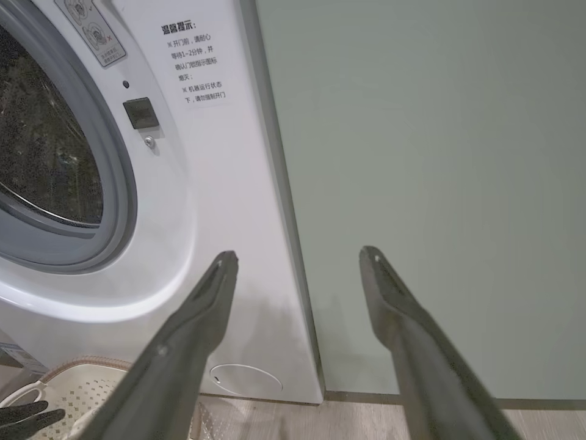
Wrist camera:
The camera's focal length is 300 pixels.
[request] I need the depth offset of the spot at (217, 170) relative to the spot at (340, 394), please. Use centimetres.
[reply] Approx. -25.7 centimetres
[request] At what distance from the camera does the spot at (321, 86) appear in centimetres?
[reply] Approx. 18.4 centimetres
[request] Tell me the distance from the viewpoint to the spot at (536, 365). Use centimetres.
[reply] Approx. 32.6 centimetres
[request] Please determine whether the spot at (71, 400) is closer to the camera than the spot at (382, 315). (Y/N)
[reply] N
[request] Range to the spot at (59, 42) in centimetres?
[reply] Approx. 20.7 centimetres
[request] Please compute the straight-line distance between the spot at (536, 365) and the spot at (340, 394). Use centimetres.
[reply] Approx. 28.3 centimetres
